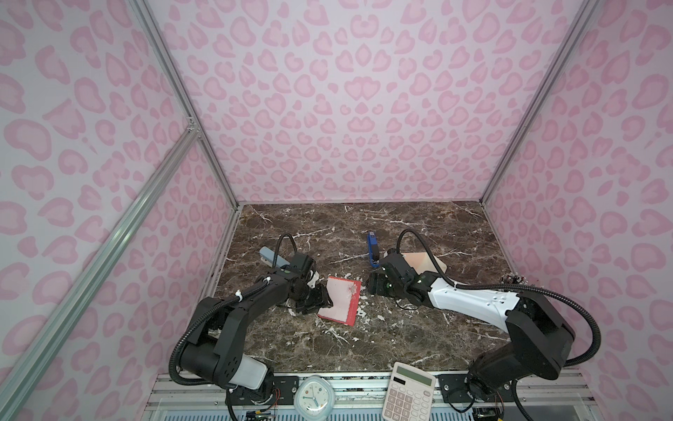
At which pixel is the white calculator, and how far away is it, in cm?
(409, 395), 72.1 cm
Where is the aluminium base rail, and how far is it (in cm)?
(358, 391), 75.5 cm
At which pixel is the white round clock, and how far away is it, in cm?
(314, 397), 71.3 cm
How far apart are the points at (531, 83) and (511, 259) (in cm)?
64.6
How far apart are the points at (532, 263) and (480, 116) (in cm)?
57.7
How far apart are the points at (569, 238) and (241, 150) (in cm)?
119.4
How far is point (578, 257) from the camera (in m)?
0.787
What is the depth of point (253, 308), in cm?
51.8
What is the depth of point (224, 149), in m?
1.058
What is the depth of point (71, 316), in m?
0.513
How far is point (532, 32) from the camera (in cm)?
76.7
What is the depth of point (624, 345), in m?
0.655
